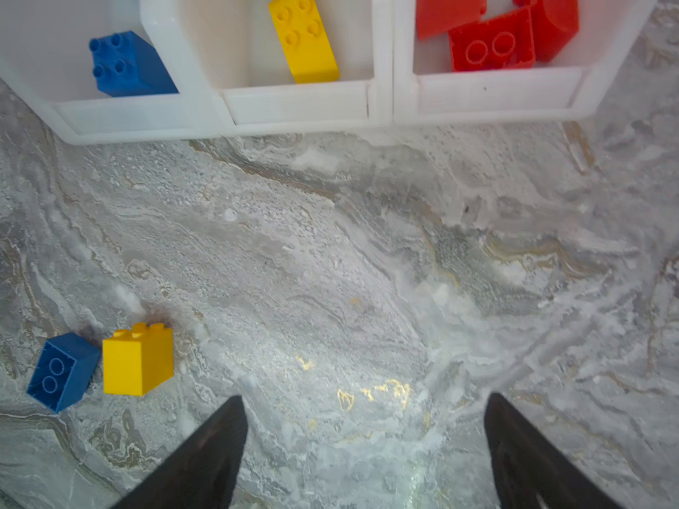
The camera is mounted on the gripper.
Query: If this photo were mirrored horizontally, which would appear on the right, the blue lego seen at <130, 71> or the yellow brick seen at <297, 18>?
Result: the blue lego
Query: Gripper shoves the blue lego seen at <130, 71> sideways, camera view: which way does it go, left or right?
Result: left
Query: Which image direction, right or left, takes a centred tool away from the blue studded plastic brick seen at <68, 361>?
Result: right
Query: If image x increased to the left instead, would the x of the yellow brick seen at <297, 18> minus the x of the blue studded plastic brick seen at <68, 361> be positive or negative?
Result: negative
